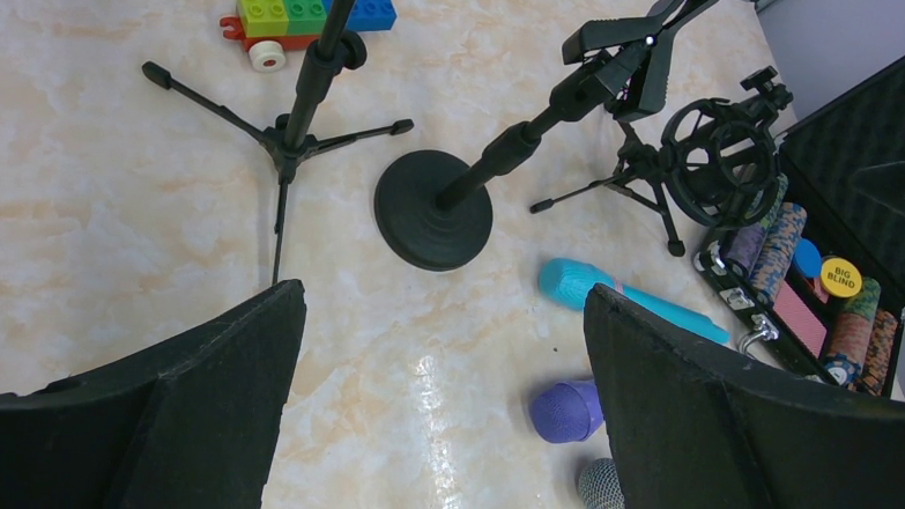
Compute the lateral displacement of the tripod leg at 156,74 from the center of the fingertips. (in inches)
8.4 inches to the left

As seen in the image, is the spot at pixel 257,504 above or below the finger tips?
below

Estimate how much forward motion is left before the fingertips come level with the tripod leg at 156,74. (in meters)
0.248 meters

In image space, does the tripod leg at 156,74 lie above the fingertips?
yes

